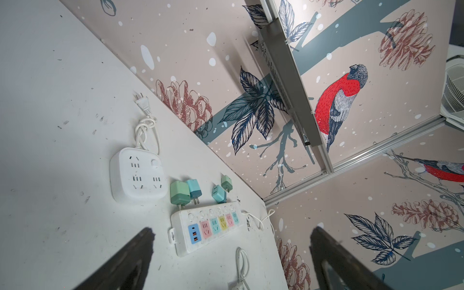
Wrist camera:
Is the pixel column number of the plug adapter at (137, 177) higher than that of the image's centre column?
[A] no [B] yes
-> [A] no
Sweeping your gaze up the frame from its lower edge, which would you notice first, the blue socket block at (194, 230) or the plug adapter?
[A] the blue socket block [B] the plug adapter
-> [A] the blue socket block
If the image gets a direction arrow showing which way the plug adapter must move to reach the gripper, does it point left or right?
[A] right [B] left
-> [A] right
